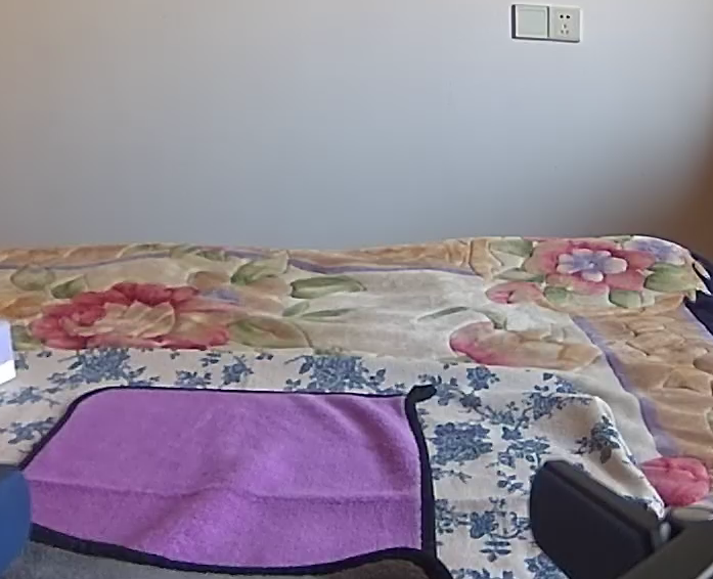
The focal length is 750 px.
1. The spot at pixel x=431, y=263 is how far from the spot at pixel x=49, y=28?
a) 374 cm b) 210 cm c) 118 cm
c) 118 cm
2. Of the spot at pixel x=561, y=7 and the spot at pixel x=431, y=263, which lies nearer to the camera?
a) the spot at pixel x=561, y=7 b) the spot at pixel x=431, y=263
b) the spot at pixel x=431, y=263
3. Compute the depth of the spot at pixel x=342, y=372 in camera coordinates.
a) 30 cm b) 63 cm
b) 63 cm
